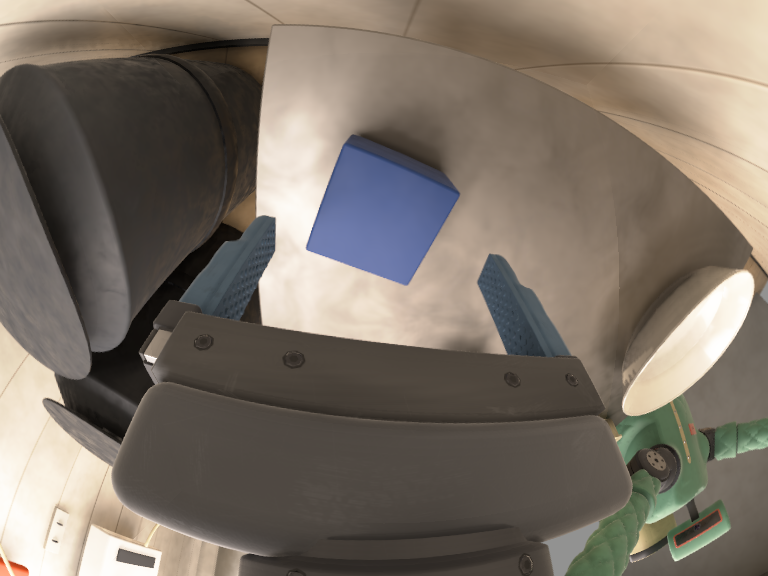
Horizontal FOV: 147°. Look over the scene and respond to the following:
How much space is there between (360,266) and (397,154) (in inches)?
2.92

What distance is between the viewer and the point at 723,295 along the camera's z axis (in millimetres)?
237

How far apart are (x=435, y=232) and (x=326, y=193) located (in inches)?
2.61

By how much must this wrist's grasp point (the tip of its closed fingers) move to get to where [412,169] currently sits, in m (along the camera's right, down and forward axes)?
(0.016, -0.044, 0.000)

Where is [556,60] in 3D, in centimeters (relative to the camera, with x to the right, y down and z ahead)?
(30.4, -40.1, 35.8)

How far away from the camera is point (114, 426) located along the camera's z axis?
1.379 feet

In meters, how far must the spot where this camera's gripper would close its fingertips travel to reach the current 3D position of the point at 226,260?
0.078

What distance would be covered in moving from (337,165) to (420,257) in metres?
0.074

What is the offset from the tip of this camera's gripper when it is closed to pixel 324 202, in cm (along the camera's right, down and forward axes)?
(-3.3, -2.8, 0.8)

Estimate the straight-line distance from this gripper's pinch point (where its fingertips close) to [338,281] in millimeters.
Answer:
102

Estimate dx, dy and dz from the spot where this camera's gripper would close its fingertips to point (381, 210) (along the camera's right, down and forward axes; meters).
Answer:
(-0.001, -0.024, 0.012)

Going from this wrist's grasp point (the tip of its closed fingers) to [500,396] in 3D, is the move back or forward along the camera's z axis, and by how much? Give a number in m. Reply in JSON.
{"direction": "back", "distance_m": 0.091}

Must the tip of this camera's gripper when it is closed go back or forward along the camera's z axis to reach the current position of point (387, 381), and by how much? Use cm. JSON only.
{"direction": "back", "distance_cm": 9.2}

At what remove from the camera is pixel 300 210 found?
20.8 centimetres

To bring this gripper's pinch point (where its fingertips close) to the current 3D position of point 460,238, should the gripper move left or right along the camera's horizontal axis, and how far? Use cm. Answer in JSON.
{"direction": "right", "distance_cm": 5.9}

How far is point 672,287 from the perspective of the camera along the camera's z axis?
24.0cm

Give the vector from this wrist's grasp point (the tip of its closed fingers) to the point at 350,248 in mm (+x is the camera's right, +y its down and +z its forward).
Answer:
(-20, -4, 26)

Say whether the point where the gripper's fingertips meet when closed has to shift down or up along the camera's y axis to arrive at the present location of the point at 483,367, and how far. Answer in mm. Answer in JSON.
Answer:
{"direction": "down", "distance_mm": 38}

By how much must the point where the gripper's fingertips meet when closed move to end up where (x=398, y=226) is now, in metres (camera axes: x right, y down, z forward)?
(0.009, -0.016, 0.018)

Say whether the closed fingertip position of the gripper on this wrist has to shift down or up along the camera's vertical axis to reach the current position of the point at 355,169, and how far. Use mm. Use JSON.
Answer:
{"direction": "up", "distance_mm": 43}
